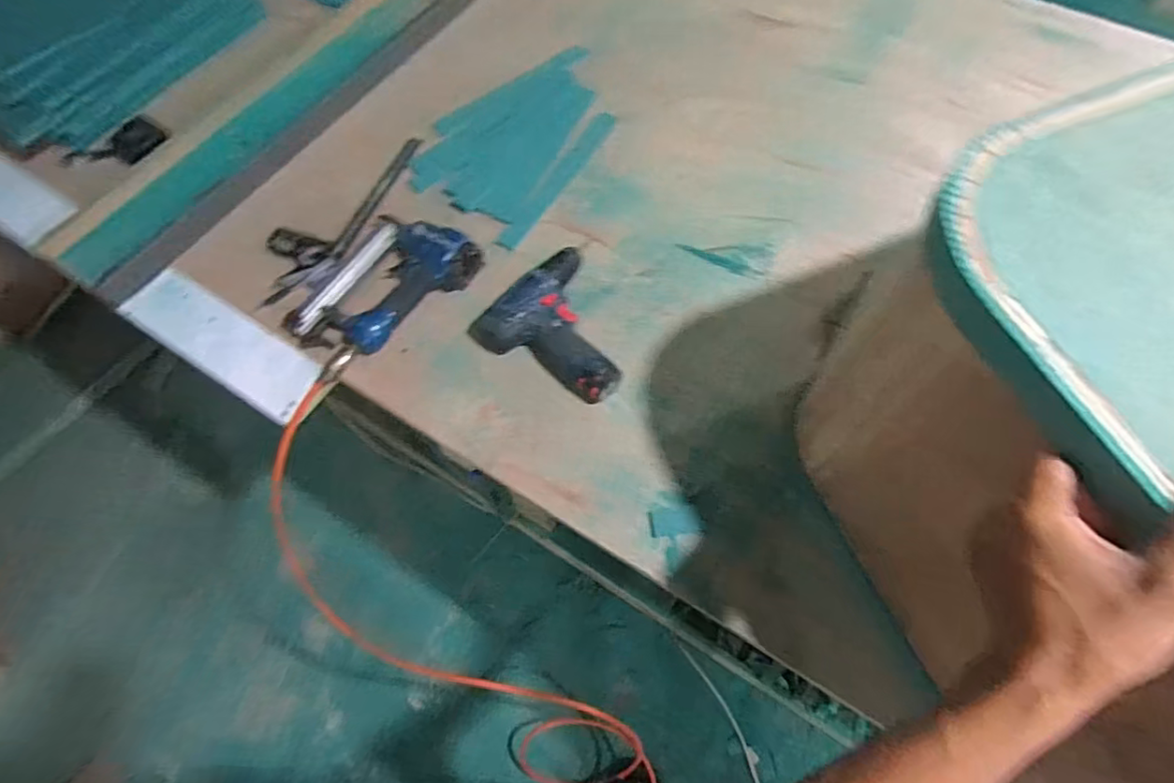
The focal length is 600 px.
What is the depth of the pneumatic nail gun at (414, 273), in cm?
78.7
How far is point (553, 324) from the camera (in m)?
0.735
